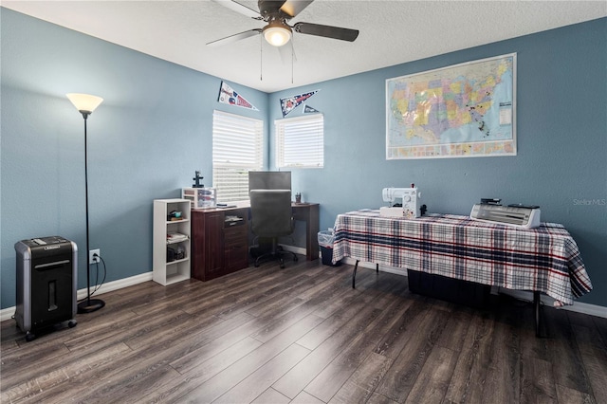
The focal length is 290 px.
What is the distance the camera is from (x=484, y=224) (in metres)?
2.55

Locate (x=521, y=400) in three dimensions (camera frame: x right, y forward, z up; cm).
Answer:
(115, 155, -105)

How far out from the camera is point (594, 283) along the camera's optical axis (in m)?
2.59

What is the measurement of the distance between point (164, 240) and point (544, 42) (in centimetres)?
427

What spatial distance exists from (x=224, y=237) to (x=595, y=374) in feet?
10.9

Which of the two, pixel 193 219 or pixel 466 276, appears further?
pixel 193 219

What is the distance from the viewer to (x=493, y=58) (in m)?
2.97

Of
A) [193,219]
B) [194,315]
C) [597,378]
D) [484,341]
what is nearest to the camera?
[597,378]

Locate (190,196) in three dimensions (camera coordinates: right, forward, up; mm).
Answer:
(-1380, 3566, 64)

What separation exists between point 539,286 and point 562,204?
100 cm

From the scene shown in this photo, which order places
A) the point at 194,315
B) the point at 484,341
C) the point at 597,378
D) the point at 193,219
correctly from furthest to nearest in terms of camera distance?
1. the point at 193,219
2. the point at 194,315
3. the point at 484,341
4. the point at 597,378

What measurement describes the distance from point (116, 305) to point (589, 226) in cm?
431

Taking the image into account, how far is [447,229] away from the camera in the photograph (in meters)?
2.56

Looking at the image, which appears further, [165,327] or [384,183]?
[384,183]

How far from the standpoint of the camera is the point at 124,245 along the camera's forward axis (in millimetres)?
3164

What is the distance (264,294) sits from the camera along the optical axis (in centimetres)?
298

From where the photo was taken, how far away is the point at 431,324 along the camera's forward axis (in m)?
2.38

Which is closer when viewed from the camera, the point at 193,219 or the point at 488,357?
the point at 488,357

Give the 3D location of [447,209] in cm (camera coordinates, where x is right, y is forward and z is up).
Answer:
(162, 330, -8)

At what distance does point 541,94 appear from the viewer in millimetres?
2770

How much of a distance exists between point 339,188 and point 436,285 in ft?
5.94

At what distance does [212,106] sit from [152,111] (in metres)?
0.85

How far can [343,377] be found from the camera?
1730 mm
